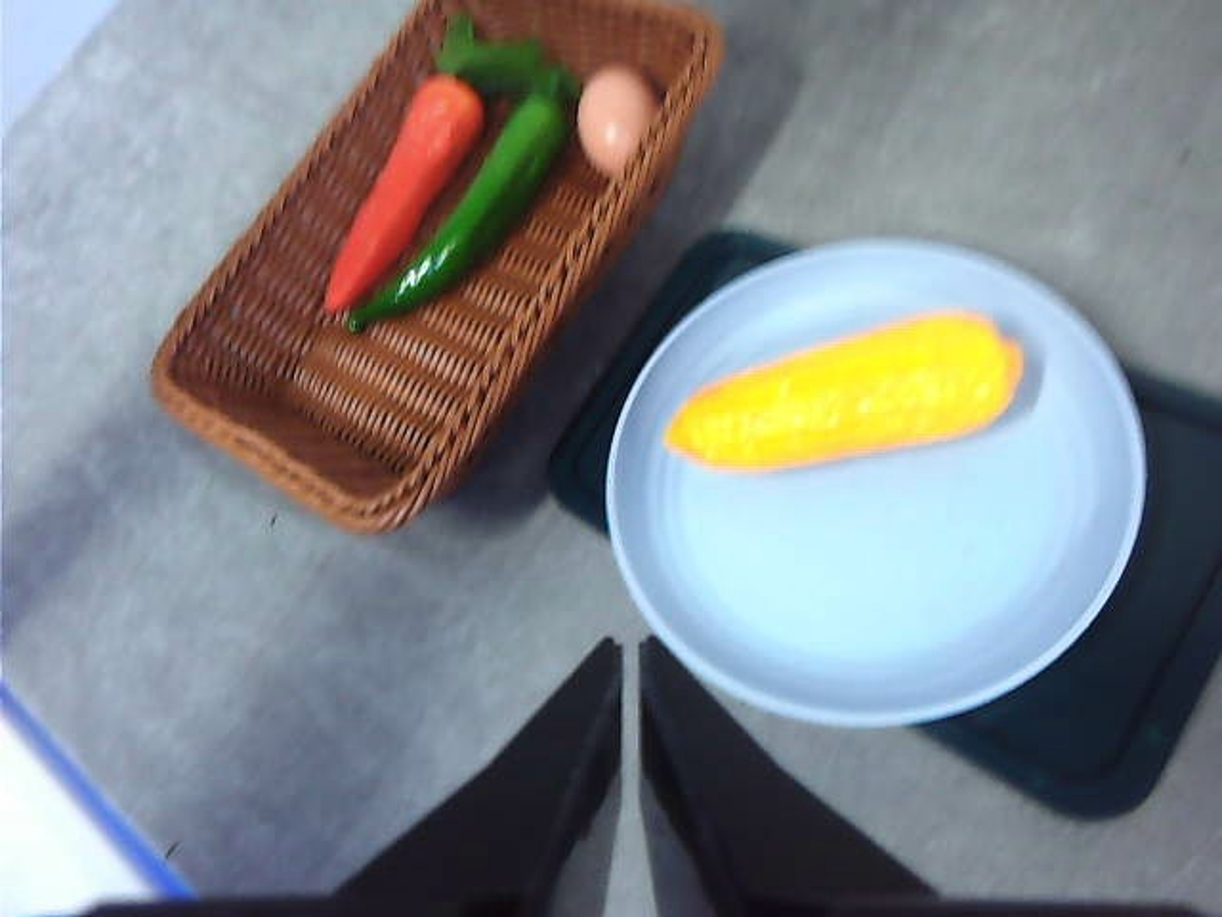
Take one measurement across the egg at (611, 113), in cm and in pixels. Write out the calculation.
True span ≈ 4.9 cm
Opposite edges: (589, 159), (633, 71)
Apparent span = √((633 − 589)² + (159 − 71)²) = 98 px
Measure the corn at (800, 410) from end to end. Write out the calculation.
True span ≈ 14.0 cm
Opposite edges: (667, 444), (1023, 355)
Apparent span = √((1023 − 667)² + (444 − 355)²) = 367 px
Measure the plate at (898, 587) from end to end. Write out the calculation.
True span ≈ 19.8 cm
Opposite edges: (608, 482), (1144, 482)
Apparent span = 1144 − 608 = 536 px
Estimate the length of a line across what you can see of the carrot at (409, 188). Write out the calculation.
True span ≈ 13.3 cm
Opposite edges: (351, 307), (462, 83)
Apparent span = √((462 − 351)² + (307 − 83)²) = 250 px
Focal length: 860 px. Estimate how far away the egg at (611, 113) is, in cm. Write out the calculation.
Depth = focal length × true span / apparent span = 860 × 4.9 / 98 = 43.0 cm
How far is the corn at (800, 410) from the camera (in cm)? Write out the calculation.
Depth = focal length × true span / apparent span = 860 × 14.0 / 367 = 32.8 cm
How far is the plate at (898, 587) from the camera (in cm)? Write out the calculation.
Depth = focal length × true span / apparent span = 860 × 19.8 / 536 = 31.8 cm
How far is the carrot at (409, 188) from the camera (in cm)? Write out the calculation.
Depth = focal length × true span / apparent span = 860 × 13.3 / 250 = 45.8 cm
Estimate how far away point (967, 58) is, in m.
0.430
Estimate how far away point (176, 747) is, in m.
0.413
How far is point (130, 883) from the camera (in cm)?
39.1
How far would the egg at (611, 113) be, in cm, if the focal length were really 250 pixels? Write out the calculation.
Depth = focal length × true span / apparent span = 250 × 4.9 / 98 = 12.5 cm
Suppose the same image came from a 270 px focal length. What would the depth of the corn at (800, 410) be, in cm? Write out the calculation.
Depth = focal length × true span / apparent span = 270 × 14.0 / 367 = 10.3 cm
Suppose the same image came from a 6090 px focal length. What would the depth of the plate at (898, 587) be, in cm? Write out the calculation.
Depth = focal length × true span / apparent span = 6090 × 19.8 / 536 = 225.0 cm
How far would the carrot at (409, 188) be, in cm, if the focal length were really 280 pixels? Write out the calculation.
Depth = focal length × true span / apparent span = 280 × 13.3 / 250 = 14.9 cm
